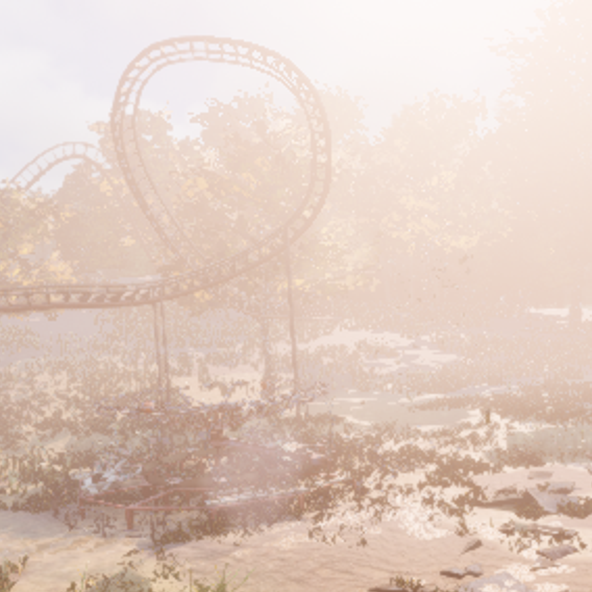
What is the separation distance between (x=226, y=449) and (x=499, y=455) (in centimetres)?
1325

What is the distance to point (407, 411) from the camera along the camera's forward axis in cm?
4276

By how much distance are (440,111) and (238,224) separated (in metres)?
38.5

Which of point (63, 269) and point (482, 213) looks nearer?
point (63, 269)

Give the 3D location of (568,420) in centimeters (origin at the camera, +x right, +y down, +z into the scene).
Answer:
(1406, 653, 3391)

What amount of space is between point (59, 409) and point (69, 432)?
6.19 metres

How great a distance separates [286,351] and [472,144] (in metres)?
34.2

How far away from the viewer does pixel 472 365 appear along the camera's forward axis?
61098 millimetres

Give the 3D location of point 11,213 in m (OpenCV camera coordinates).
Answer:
(-22.15, -6.16, 52.87)

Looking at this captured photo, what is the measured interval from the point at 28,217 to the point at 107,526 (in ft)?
118

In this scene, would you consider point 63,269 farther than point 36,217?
Yes

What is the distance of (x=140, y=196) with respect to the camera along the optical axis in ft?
140

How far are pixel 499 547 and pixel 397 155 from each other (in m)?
63.6

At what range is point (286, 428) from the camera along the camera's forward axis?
39.2 meters

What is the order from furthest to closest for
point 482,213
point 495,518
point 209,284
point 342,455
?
point 482,213
point 209,284
point 342,455
point 495,518

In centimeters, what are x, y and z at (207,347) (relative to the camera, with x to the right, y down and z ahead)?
(-921, 560, 6930)

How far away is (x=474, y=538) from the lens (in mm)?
20171

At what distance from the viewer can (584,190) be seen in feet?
240

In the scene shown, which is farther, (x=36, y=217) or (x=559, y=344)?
(x=559, y=344)

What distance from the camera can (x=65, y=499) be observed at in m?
27.3

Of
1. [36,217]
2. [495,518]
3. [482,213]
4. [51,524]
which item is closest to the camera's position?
[495,518]

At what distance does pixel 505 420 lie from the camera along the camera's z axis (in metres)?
37.0

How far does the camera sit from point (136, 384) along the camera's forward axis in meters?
53.2
